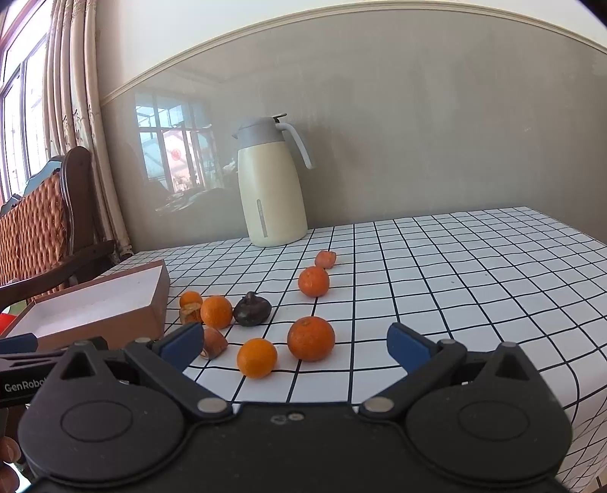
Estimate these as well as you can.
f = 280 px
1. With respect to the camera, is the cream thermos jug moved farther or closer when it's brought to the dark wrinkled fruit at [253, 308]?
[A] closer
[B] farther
A
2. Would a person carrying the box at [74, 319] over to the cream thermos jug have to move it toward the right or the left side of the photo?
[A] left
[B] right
B
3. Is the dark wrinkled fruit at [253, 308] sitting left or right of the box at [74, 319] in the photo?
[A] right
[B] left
A
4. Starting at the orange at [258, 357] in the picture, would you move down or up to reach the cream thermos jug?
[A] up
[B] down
A
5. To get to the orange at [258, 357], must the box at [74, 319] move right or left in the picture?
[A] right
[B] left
A
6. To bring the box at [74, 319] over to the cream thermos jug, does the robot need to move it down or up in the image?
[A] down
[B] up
B
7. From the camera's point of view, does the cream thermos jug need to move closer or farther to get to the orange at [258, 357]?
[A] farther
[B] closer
B
